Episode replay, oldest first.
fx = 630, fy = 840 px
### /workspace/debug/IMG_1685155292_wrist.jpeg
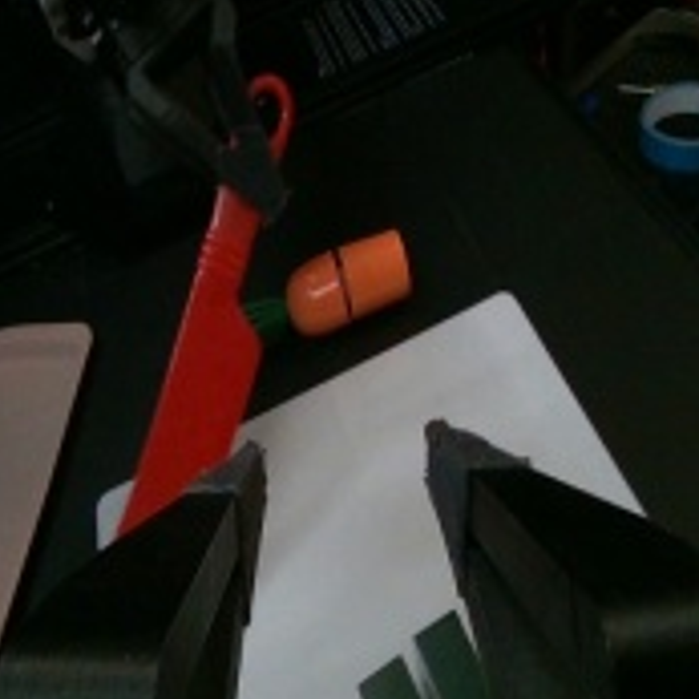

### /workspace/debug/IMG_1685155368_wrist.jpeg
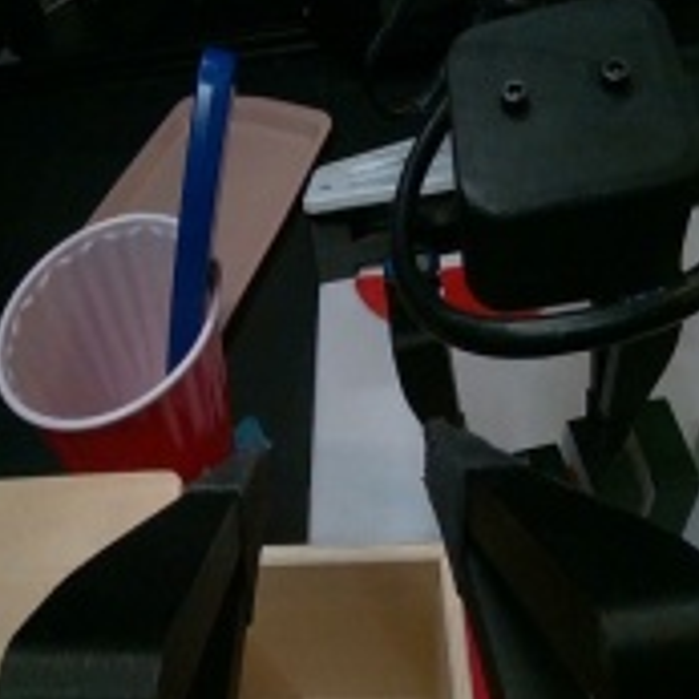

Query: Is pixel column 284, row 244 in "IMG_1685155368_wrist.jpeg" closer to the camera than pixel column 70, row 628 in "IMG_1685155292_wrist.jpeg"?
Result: no
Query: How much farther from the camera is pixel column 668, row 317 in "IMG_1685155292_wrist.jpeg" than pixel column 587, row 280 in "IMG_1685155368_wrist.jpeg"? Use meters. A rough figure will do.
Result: 0.18 m
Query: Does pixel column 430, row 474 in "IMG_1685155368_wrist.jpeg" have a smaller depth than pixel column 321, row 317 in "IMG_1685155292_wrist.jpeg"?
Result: yes
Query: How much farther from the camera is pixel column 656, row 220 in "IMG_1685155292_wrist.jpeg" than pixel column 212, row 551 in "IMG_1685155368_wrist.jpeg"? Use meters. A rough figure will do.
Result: 0.28 m
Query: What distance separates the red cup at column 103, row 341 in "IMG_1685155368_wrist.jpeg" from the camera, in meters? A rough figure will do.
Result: 0.30 m
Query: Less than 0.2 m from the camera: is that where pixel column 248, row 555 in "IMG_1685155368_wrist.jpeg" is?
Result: yes
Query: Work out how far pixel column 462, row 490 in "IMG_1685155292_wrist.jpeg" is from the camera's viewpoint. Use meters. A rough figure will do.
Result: 0.12 m
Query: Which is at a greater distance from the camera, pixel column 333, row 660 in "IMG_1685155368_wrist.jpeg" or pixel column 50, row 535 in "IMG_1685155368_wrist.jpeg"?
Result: pixel column 333, row 660 in "IMG_1685155368_wrist.jpeg"
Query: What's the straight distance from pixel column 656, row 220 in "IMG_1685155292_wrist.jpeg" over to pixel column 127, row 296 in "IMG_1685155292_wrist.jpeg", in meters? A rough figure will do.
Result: 0.35 m
